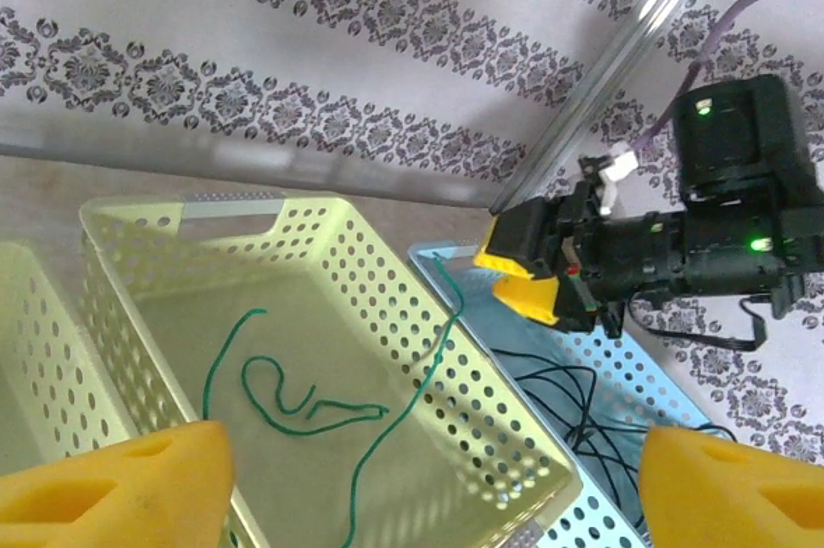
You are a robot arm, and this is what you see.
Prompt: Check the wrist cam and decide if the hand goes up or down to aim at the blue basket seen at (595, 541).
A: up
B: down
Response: B

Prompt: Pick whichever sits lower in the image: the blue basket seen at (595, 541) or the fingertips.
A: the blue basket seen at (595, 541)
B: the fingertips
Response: A

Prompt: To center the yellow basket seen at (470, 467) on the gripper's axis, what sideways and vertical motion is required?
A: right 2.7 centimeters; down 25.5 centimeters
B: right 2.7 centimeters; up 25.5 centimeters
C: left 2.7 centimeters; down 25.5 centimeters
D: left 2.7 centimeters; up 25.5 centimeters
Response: A

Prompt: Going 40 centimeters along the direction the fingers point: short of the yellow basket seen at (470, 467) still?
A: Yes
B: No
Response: B

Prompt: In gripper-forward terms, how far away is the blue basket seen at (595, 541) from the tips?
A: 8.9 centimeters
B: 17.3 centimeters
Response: B

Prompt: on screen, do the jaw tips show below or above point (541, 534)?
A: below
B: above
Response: B

